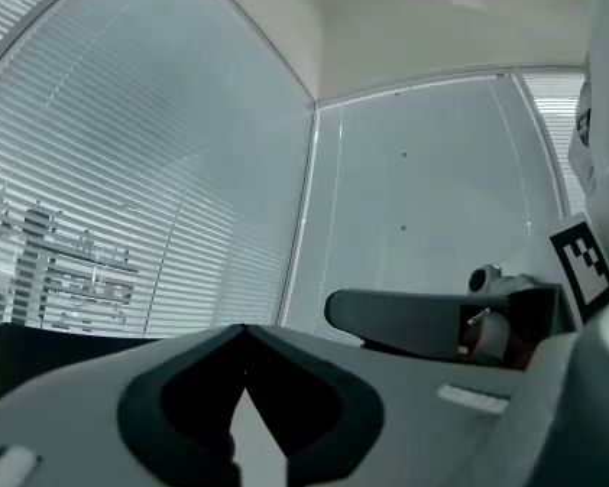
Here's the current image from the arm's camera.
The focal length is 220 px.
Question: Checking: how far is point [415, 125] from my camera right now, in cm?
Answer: Approximately 91.2 cm.

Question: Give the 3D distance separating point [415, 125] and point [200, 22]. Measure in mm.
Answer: They're about 964 mm apart.

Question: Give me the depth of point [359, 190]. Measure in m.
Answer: Estimated at 0.981 m.

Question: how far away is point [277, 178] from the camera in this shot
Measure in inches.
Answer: I'd estimate 34.5 in.

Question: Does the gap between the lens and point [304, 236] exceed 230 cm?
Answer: Nope

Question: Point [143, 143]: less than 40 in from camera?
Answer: Yep

